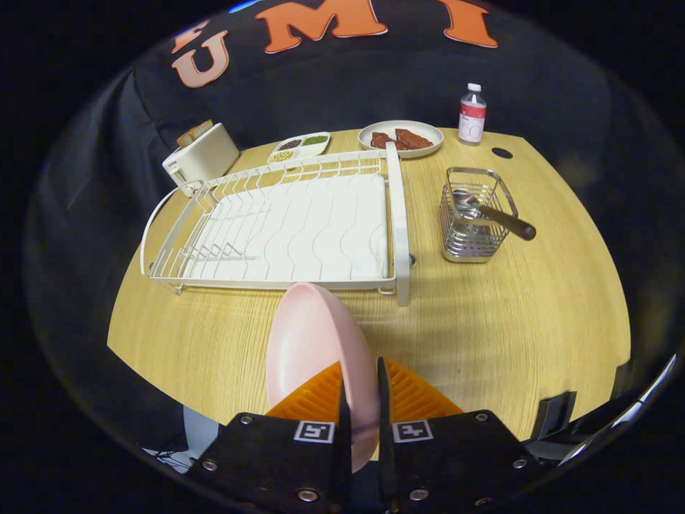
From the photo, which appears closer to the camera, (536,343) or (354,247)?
(536,343)

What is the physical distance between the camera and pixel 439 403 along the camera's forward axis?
0.251ft

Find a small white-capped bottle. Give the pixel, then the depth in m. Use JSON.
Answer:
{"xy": [472, 114], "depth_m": 0.343}

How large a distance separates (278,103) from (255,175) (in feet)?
1.044

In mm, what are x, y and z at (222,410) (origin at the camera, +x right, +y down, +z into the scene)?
(-165, 225, 210)

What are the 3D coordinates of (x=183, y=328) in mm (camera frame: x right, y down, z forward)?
(-257, 126, 293)

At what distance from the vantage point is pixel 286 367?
21.0 cm

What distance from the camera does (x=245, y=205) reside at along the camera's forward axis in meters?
0.424

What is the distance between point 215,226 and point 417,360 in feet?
1.396

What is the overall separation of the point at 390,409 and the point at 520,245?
303 mm

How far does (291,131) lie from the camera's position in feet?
2.122

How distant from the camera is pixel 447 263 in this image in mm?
268

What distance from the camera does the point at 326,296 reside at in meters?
0.145

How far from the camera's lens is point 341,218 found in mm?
341

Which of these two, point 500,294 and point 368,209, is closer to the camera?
point 500,294

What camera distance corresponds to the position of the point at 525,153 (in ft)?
1.247

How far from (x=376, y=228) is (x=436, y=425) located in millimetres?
282

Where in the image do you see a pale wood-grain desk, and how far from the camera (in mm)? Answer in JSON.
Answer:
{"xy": [505, 321], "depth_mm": 205}
